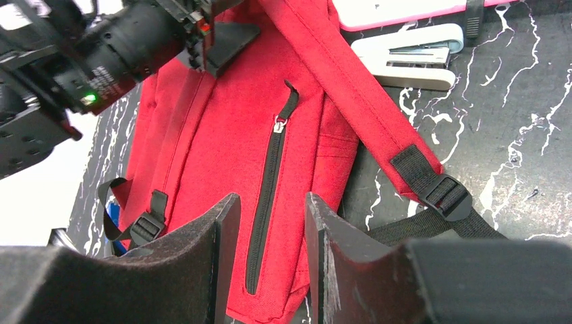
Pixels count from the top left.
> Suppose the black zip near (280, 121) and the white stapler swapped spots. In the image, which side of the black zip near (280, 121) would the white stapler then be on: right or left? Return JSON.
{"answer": "left"}
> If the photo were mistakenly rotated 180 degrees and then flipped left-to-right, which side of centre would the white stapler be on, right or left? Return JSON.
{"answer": "right"}
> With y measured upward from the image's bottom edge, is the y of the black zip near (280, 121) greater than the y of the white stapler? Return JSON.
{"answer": "no"}
